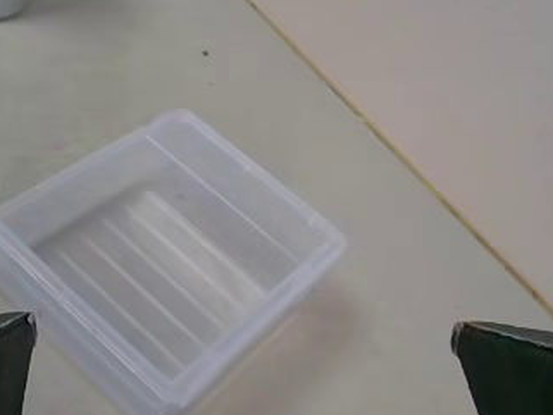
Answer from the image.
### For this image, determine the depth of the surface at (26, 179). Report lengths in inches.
Looks like 10.7 inches.

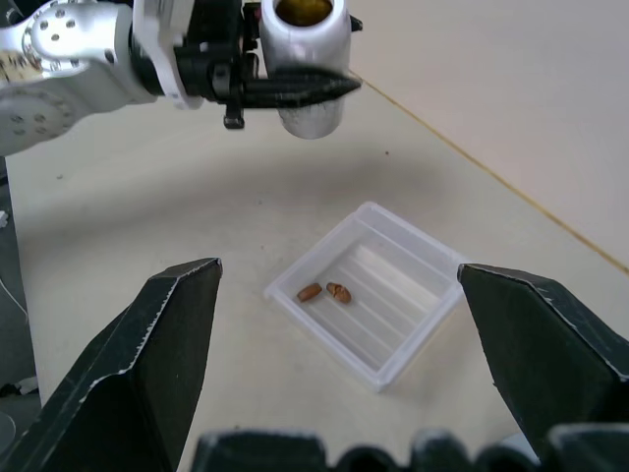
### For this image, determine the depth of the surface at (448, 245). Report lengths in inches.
Looks like 11.6 inches.

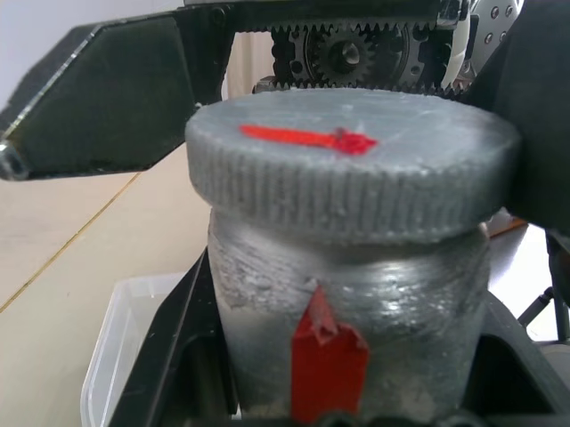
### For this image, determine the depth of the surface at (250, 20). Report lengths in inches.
Looks like 3.8 inches.

